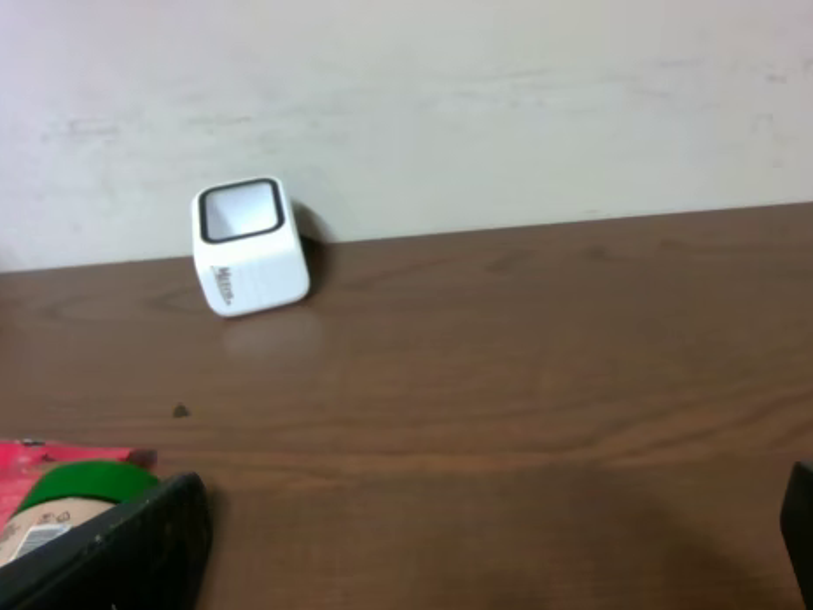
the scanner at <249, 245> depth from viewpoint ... 472mm
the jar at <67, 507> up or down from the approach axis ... down
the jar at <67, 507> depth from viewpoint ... 234mm
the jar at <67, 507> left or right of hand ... left
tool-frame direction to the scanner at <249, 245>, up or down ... down
